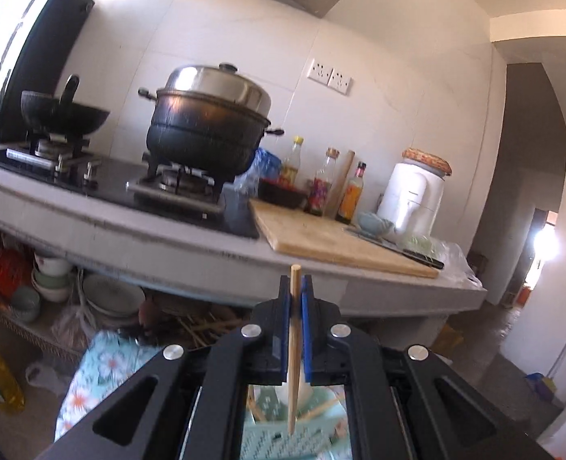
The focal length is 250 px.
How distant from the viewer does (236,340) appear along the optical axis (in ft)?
0.247

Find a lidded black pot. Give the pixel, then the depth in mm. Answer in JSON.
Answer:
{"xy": [210, 125], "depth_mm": 439}

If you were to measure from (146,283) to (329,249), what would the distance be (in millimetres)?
312

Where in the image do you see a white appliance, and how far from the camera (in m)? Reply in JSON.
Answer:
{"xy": [412, 195], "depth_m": 0.775}

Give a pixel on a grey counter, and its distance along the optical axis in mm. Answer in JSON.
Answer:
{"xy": [172, 243], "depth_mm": 317}

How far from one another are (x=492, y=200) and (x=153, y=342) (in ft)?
17.672

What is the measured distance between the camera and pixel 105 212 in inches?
11.85

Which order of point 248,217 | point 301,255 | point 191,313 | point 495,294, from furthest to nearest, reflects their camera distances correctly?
point 495,294 > point 191,313 > point 248,217 > point 301,255

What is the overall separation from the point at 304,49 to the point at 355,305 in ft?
2.981

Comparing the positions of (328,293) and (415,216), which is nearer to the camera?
(328,293)

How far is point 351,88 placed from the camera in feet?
2.851

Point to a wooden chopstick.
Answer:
(293, 353)

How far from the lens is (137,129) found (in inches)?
28.78

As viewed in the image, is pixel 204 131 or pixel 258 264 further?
pixel 204 131

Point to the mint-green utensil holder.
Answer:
(282, 442)

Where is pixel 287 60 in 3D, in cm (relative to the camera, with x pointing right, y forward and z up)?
(0.9, 78.1, 63.6)

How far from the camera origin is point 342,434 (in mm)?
348

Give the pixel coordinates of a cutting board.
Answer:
(335, 240)

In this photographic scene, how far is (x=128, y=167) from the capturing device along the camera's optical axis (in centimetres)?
63.8

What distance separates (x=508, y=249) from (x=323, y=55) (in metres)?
4.804

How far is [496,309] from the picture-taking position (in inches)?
121.35

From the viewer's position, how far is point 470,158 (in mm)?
1155

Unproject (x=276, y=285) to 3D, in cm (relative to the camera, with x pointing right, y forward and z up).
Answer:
(-1.0, 37.7, -8.5)
